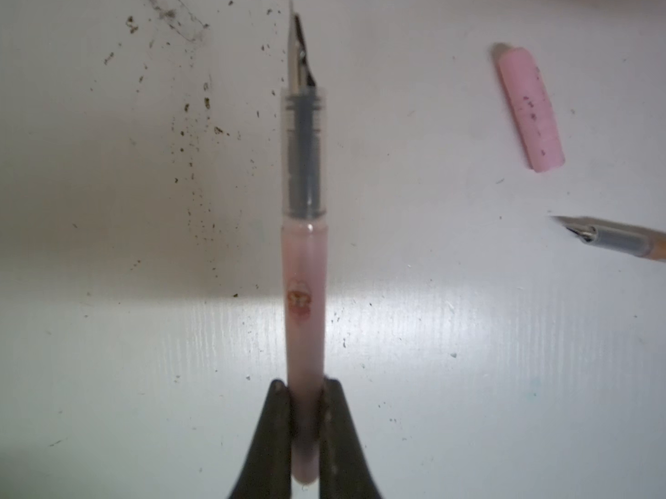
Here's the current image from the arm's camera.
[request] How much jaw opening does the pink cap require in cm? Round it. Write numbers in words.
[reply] Two centimetres
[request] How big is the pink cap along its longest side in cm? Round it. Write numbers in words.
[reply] Six centimetres
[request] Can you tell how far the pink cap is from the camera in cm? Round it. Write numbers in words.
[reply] Sixteen centimetres
